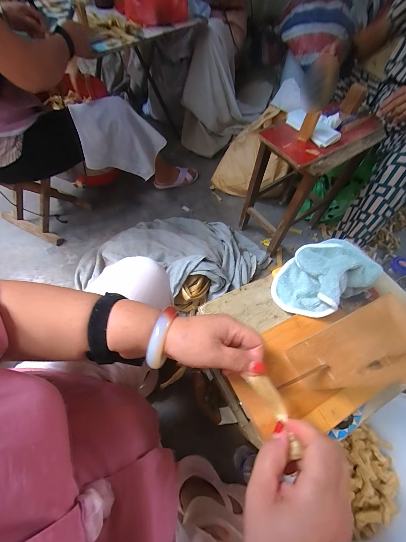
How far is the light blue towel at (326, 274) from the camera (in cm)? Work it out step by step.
Opposite edges: (354, 245), (292, 314)
Real size: about 15.2 cm
Apparent size = sqrt((354 - 292)^2 + (314 - 245)^2) = 93 px
Focal length: about 230 px
Depth = focal length * real size / apparent size = 230 * 15.2 / 93 = 37.6 cm
